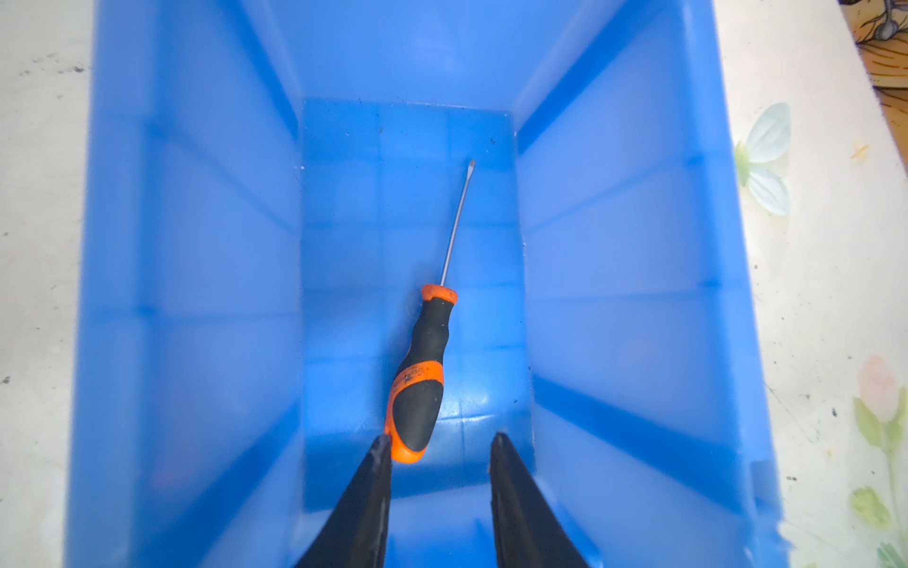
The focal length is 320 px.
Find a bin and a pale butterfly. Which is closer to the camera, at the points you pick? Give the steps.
Bin: at (581, 358), depth ≈ 14.7 cm
Pale butterfly: at (767, 143), depth ≈ 24.5 cm
Depths: 14.7 < 24.5
Closer: bin
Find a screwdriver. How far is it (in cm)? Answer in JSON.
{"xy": [417, 387], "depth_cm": 15.6}
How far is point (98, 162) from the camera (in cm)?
6.6
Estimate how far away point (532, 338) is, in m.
0.185
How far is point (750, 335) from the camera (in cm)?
9.2
